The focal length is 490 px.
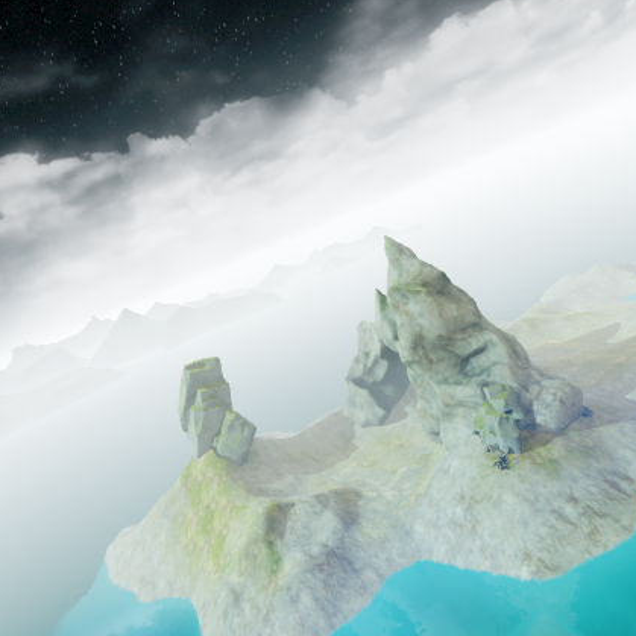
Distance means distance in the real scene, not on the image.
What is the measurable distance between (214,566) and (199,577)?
430cm

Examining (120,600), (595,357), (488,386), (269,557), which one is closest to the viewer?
(269,557)

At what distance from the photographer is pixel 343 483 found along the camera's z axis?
7634 cm

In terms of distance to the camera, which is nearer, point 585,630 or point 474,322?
point 585,630

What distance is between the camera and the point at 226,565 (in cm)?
6475

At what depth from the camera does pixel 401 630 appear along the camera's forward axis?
54.2 meters

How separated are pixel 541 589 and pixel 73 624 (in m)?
66.5

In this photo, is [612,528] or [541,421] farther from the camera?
[541,421]

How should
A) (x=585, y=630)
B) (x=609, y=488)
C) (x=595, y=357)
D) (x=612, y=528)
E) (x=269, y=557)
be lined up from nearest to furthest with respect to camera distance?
(x=585, y=630) < (x=612, y=528) < (x=609, y=488) < (x=269, y=557) < (x=595, y=357)

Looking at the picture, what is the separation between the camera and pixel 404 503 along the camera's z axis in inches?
2627

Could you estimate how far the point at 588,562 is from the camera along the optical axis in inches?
2078

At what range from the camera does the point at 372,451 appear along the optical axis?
83.6 m

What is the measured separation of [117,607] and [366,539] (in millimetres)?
40481

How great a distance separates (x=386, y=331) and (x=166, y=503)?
44.8m

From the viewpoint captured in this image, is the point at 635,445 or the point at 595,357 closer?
the point at 635,445

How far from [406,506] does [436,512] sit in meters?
4.92

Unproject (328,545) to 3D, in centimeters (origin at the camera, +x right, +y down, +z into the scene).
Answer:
(72, 2670, 6263)

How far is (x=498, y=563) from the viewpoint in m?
55.4

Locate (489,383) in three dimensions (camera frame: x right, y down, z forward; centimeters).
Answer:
(2197, 792, 6843)

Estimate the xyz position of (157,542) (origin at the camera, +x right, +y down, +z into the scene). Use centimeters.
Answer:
(-2559, 3437, 7812)

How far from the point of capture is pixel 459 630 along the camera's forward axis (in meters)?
53.3

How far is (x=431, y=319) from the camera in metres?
70.4

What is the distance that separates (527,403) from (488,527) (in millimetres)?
16497
